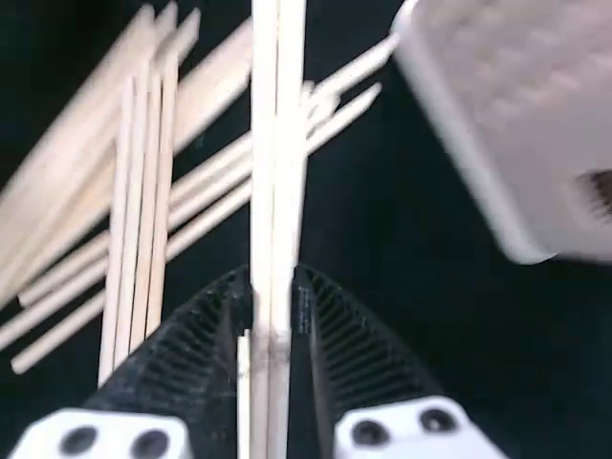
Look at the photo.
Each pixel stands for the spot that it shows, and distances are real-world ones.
Query: How distant is the point at (17, 322) from the point at (144, 371)? Answer in a sentence.
Result: The distance separating the point at (144, 371) and the point at (17, 322) is roughly 5.1 in.
Query: I want the depth gap: how far behind the point at (133, 372) is the point at (164, 15)? Answer in a sentence.
Result: With the point at (133, 372) set to zero depth, the point at (164, 15) sits at 3.8 in.
Query: how far between the point at (499, 265) and the point at (357, 279)
Answer in a sentence.
Result: The Euclidean distance from the point at (499, 265) to the point at (357, 279) measures 2.9 in.
Query: If I drew a straight line from the point at (133, 372) to the point at (164, 15), how long would it be? Answer in a sentence.
Result: The direct distance between the point at (133, 372) and the point at (164, 15) works out to 6.2 in.
